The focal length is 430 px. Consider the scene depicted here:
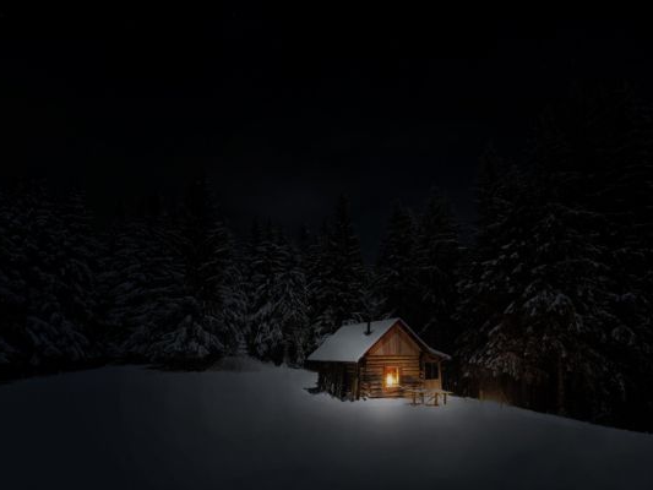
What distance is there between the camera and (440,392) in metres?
25.2

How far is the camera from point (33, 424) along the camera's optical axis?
51.1 ft

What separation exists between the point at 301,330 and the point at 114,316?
19.0 m

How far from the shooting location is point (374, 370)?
94.6 feet

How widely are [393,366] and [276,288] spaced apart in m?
19.5

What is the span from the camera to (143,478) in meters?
10.4

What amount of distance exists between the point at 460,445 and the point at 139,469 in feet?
33.9

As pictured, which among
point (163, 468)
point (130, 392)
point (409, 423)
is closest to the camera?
point (163, 468)

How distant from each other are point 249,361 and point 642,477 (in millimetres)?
34537

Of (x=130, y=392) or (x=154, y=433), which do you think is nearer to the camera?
(x=154, y=433)

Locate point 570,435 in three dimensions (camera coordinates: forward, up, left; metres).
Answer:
(16.95, -7.51, -9.56)

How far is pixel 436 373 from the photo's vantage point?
3412 centimetres

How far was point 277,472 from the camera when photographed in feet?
36.5

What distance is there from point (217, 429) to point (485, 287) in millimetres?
18020

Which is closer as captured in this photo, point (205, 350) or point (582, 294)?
point (582, 294)

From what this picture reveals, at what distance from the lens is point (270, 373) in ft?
131

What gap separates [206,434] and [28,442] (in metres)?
5.42

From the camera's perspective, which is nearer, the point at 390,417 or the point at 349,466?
the point at 349,466

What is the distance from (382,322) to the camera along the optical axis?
102 ft

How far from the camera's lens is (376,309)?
4018 cm

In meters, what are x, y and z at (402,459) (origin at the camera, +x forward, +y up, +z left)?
(12.80, -6.46, -2.27)

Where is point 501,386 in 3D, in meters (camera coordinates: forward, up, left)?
(28.99, -9.59, -11.80)

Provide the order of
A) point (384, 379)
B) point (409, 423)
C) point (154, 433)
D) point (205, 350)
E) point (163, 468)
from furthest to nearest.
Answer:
1. point (205, 350)
2. point (384, 379)
3. point (409, 423)
4. point (154, 433)
5. point (163, 468)
